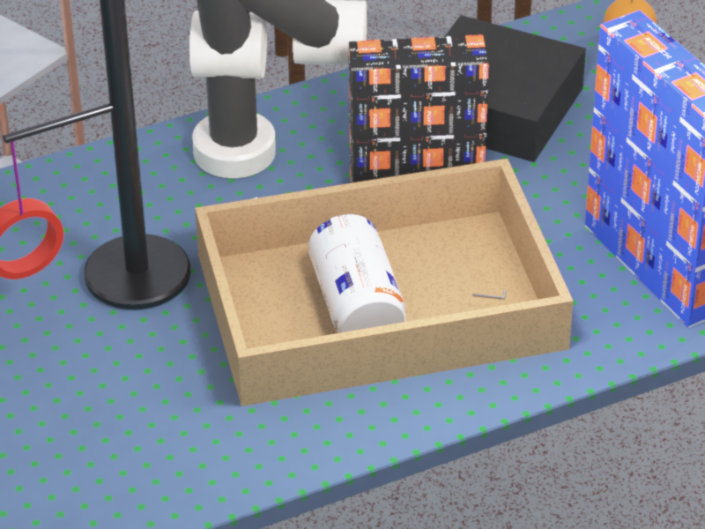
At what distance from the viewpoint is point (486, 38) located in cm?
295.1

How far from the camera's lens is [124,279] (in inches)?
105.79

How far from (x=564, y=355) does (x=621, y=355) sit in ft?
0.21

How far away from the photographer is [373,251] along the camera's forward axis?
8.589ft

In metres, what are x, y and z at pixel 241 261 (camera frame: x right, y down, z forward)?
(-0.131, -0.004, 2.725)

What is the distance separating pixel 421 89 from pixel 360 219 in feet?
0.56

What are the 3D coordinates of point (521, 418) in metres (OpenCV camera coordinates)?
(0.186, 0.169, 2.531)

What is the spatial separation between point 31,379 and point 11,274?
0.402 ft

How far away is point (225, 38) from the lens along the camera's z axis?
2702 millimetres

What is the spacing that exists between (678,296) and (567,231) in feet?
0.63

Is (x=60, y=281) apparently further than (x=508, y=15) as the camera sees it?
No

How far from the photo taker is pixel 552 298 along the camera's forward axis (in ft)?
8.42

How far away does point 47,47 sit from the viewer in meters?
3.77

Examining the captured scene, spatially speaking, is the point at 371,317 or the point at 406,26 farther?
the point at 406,26

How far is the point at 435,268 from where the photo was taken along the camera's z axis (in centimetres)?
271.3

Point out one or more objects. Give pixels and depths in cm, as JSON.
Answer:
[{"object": "box", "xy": [416, 105], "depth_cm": 270.4}]

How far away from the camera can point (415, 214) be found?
9.056 ft

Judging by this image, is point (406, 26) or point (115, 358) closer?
point (115, 358)
